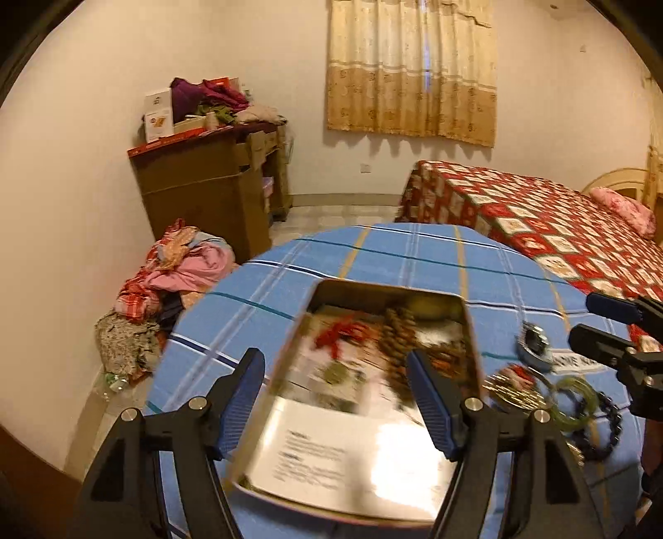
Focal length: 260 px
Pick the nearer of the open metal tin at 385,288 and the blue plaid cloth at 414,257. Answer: the open metal tin
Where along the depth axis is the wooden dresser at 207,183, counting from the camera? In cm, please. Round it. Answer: ~95 cm
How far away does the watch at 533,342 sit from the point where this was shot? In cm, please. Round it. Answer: ~20 cm
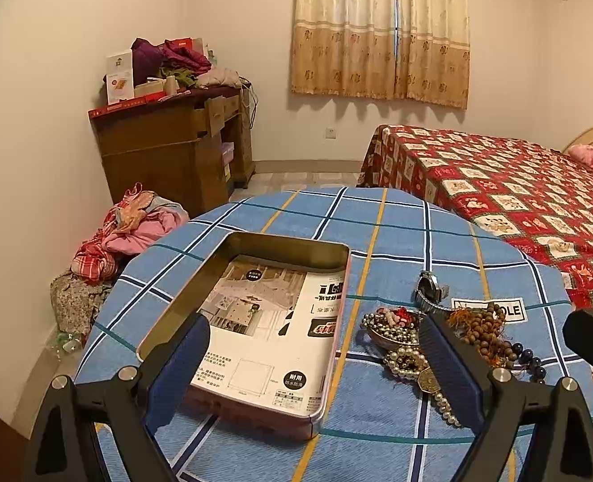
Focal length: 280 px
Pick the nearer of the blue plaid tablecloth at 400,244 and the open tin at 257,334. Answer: the open tin
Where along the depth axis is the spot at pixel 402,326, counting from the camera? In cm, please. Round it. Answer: ~22 cm
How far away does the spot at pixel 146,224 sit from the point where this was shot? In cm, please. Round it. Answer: ~106 cm
